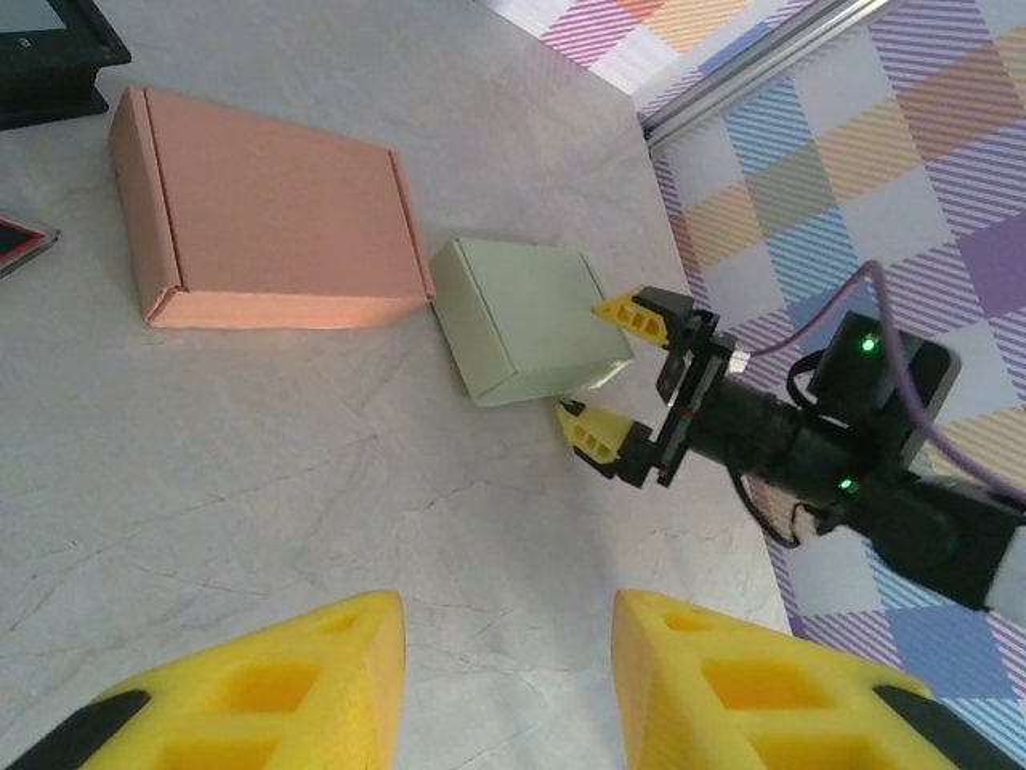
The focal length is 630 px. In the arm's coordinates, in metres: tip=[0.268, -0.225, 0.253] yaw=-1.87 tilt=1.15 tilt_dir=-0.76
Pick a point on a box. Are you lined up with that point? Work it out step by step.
Box: at (268, 223)
Spot straight below the gripper: (73, 690)
Gap right in the image ≈ 0.013 m
Gap up in the image ≈ 0.208 m
Image right, in the arm's axes = (cos(yaw), sin(yaw)) = (cos(-1.87), sin(-1.87)) = (-0.295, -0.956)
Image up, in the arm's axes = (-sin(yaw), cos(yaw)) = (0.956, -0.295)
Move = gap right * image right + gap up * image up = 0.013 * (-0.295, -0.956) + 0.208 * (0.956, -0.295) = (0.195, -0.074) m
New position = tip + move = (0.268, -0.225) + (0.195, -0.074) = (0.463, -0.299) m
Distance to move = sqrt(0.195^2 + (-0.074)^2) = 0.209 m
Lined up (within 0.02 m)? 0.209 >= 0.02, so no
